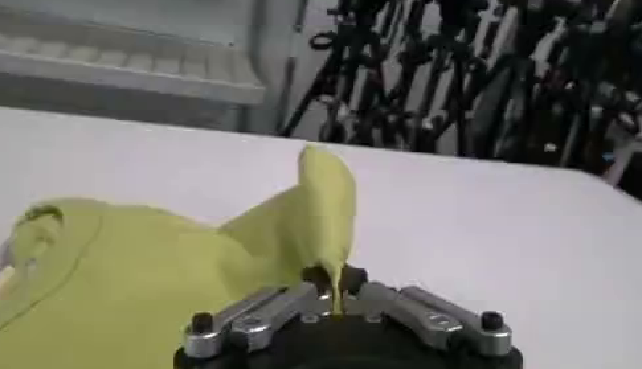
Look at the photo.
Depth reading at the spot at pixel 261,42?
107.0cm
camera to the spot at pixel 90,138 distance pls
43.5cm
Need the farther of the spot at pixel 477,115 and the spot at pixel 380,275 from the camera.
the spot at pixel 477,115
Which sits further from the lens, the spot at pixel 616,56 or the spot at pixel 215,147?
the spot at pixel 616,56
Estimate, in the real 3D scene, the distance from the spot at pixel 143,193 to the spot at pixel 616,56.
147.5cm
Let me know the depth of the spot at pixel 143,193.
37.2cm
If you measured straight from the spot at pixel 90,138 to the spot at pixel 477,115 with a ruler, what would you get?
132.1cm
